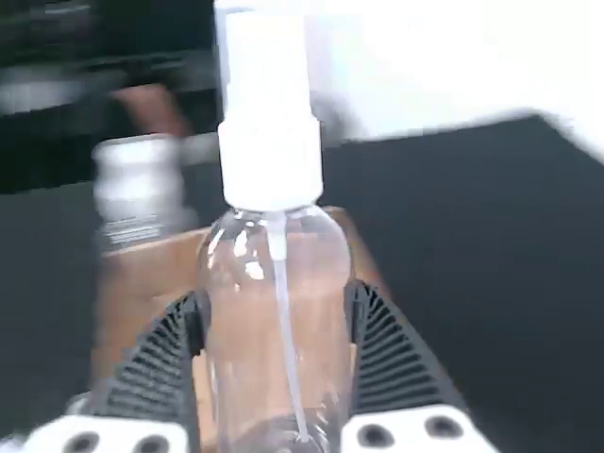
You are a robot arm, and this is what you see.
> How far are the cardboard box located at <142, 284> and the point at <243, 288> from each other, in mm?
The distance is about 226 millimeters.
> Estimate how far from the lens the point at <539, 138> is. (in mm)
Approximately 447 millimeters.
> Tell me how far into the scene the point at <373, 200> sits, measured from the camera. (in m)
Close to 0.390 meters.
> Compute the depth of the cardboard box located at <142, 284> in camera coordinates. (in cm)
31.1 centimeters.
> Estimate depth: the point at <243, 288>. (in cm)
That's 10.8 centimeters.
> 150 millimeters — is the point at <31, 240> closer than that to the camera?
No
